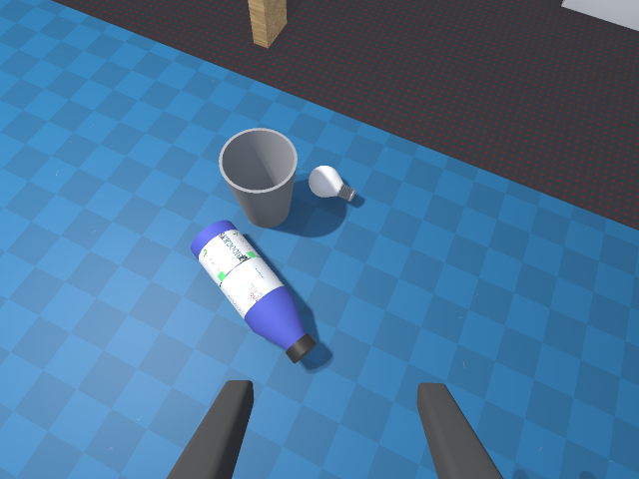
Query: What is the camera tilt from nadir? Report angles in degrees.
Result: 24
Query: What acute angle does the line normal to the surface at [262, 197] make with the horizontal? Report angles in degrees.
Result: 5
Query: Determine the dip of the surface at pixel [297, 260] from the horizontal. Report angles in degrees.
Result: 0
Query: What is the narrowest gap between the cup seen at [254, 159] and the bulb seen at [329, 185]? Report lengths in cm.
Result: 2.6
